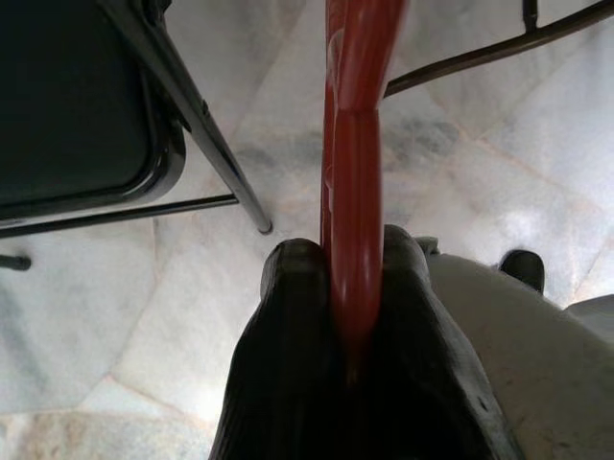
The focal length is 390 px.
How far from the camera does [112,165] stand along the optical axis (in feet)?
0.821

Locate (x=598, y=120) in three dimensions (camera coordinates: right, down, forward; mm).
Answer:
(455, -175, 618)

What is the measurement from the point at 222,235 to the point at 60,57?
42.2 cm

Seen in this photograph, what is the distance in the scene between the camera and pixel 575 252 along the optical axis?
2.063ft

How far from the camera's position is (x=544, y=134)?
0.619 meters

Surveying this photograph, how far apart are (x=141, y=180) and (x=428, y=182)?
47.5 centimetres

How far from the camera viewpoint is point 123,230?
64.5 centimetres

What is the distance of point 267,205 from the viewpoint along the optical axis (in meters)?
0.638

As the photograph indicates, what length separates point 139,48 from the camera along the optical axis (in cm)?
22.4

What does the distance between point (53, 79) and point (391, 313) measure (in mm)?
270

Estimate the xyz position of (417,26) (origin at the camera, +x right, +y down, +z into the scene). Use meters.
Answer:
(0.166, -0.321, 0.610)

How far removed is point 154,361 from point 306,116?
1.585 feet

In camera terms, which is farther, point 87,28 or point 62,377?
point 62,377

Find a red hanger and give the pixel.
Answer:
[354,145]

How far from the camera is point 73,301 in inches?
25.79

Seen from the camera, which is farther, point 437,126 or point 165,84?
point 437,126

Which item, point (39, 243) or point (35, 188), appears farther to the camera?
point (39, 243)

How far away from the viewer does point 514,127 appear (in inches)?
24.39
